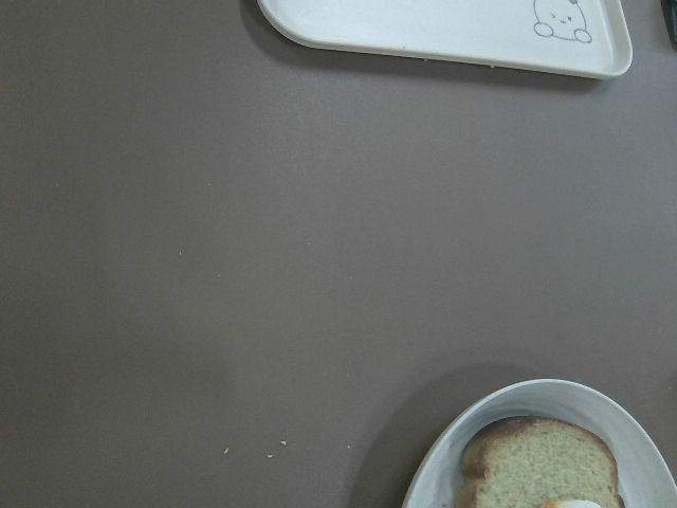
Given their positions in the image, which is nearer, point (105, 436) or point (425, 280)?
point (105, 436)

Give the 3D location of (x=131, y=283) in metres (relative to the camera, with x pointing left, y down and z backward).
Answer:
(0.100, 0.013, -0.236)

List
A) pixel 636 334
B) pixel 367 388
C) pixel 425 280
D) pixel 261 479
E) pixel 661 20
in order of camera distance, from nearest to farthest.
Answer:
pixel 261 479, pixel 367 388, pixel 425 280, pixel 636 334, pixel 661 20

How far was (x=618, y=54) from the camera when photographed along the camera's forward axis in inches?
15.80

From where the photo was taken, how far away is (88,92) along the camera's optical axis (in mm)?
247

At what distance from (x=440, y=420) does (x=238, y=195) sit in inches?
6.68

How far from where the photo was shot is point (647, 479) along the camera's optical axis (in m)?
0.301

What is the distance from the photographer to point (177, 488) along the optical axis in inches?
8.87

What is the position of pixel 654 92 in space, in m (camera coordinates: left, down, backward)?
(-0.269, -0.140, -0.418)

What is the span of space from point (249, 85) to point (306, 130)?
0.041 meters

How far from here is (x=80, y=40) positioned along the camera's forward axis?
0.824ft

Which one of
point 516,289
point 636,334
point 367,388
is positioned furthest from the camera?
point 636,334

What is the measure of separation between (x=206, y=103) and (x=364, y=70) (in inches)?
4.09

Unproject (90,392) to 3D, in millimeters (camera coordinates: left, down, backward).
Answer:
(112, 61, -221)

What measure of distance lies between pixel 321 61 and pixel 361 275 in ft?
0.439

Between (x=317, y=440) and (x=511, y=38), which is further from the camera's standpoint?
(x=511, y=38)

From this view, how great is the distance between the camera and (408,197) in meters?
0.305

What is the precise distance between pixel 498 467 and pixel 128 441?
18.1cm

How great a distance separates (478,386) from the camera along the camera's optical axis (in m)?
0.294

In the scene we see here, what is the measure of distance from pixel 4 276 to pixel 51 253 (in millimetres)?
21

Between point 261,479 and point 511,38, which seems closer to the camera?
point 261,479

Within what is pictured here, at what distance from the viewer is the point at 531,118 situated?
357mm

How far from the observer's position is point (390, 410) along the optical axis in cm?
27.1
